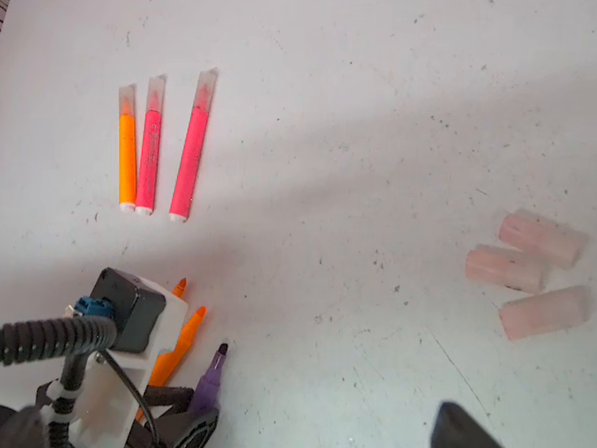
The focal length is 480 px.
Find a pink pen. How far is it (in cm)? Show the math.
Pixel: (189, 166)
Edge pixels: (177, 220), (210, 70)
Span in the image = √((210 − 177)² + (220 − 70)²) = 154 px
Real span ≈ 13.9 cm
Distance from the camera = focal length × real span ÷ span in the image = 480 × 13.9 ÷ 154 = 43.3 cm
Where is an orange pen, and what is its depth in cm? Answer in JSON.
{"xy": [126, 91], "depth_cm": 52.7}
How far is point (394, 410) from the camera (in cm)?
28.5
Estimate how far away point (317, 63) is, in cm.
40.9
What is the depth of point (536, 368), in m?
0.255
